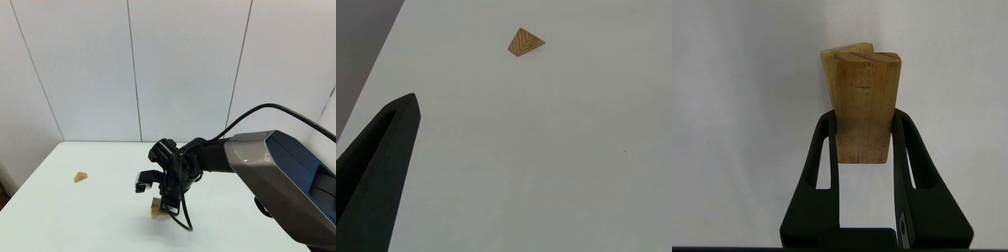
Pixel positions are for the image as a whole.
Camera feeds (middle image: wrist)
Euclidean distance point (363, 171) to point (477, 110) (cm):
38
nearest to cam (point (511, 108)|point (540, 230)):
point (540, 230)
point (363, 171)/point (504, 117) closer to camera:
point (363, 171)
point (468, 11) vs point (435, 103) nearer:
point (435, 103)
point (477, 110) depth estimate (cm):
48
